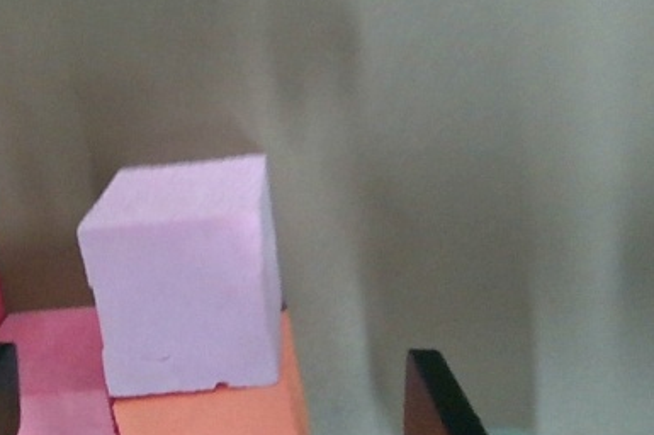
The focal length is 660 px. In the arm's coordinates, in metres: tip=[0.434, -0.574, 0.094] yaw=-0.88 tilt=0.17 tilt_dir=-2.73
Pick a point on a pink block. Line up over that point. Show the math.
Pink block: at (175, 238)
Going straight down, the gripper lands at: (229, 293)
Gap right in the picture ≈ -0.017 m
Gap up in the picture ≈ 0.019 m
Picture right, in the arm's axes = (cos(yaw), sin(yaw)) = (cos(-0.88), sin(-0.88)) = (0.637, -0.771)
Picture up, in the arm's axes = (-sin(yaw), cos(yaw)) = (0.771, 0.637)
Move = gap right × picture right + gap up × picture up = -0.017 × (0.637, -0.771) + 0.019 × (0.771, 0.637) = (0.004, 0.025) m
New position = tip + move = (0.434, -0.574) + (0.004, 0.025) = (0.438, -0.549) m
Distance to move = √(0.004² + 0.025²) = 0.025 m
Lined up to begin with (within 0.02 m)? 0.025 ≥ 0.02, so no
